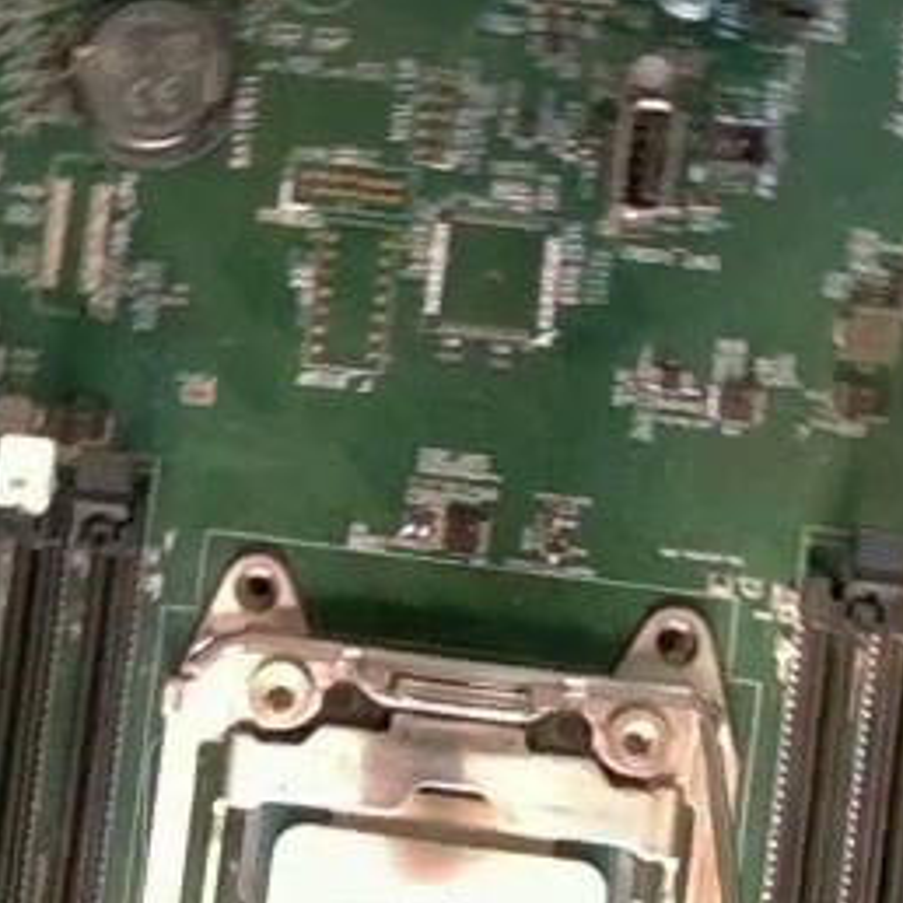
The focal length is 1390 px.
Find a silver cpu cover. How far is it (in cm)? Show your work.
Position in the image: (341, 782)
Endpoints: (153, 816), (720, 879)
Size in pixels = √((720 − 153)² + (879 − 816)²) = 570 px
Physical size ≈ 7.5 cm
Distance from the camera = focal length × physical size / size in pixels = 1390 × 7.5 / 570 = 18.3 cm
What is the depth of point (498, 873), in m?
0.175
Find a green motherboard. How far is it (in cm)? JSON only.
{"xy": [435, 260], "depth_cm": 18.8}
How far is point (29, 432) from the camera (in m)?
0.187
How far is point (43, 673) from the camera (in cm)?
18.2
